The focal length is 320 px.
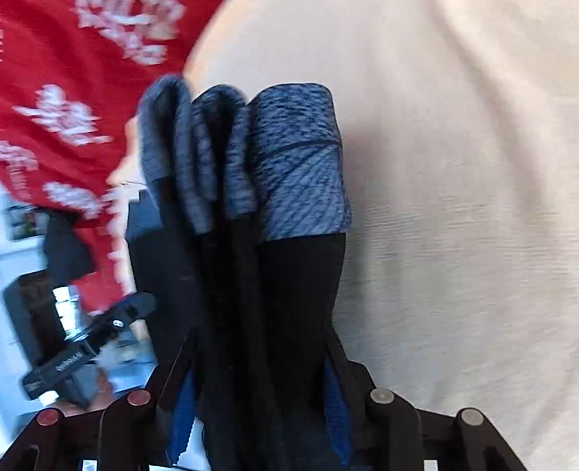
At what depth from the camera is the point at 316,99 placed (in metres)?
0.110

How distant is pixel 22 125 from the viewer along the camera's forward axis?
0.451 metres

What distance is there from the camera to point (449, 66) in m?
0.123

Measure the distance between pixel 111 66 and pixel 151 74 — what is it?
6.3 cm

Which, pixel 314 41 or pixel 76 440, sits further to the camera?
pixel 314 41

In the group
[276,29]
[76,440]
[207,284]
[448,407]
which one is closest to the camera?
[76,440]

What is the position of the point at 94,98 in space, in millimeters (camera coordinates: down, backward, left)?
(-235, -414, 316)

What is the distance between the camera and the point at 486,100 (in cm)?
11.2

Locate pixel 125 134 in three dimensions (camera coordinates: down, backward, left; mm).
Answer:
(-212, -556, 329)

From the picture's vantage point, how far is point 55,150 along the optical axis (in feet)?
1.864

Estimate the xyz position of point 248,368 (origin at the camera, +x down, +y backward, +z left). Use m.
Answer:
(0.042, -0.094, 0.013)

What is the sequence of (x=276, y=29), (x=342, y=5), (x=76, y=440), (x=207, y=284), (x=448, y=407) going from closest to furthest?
(x=76, y=440), (x=207, y=284), (x=448, y=407), (x=342, y=5), (x=276, y=29)

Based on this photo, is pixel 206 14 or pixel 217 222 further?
pixel 206 14

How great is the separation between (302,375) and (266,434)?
0.96 inches

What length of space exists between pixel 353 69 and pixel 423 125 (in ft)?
0.200

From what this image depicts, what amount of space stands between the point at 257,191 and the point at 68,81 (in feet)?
1.586

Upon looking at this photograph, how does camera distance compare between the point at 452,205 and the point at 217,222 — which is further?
the point at 452,205

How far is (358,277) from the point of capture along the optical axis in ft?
0.551

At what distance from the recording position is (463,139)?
122mm

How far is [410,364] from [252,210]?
11.1 cm

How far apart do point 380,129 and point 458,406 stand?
0.470ft

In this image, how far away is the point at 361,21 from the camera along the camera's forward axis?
15.8 centimetres

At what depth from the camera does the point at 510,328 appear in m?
0.105
